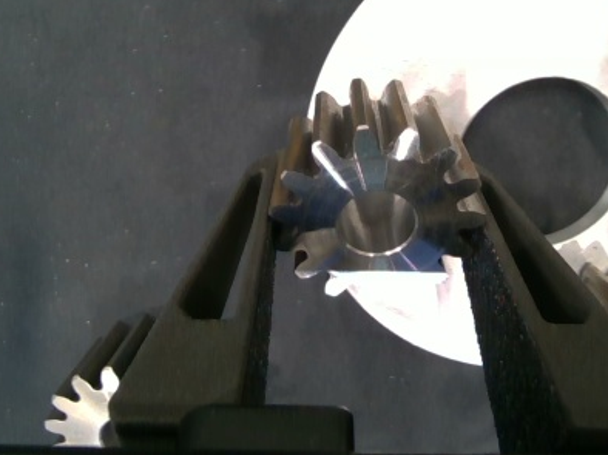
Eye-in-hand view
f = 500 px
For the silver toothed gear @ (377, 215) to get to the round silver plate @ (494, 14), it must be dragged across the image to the right.
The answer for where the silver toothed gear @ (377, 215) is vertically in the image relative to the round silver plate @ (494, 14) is down.
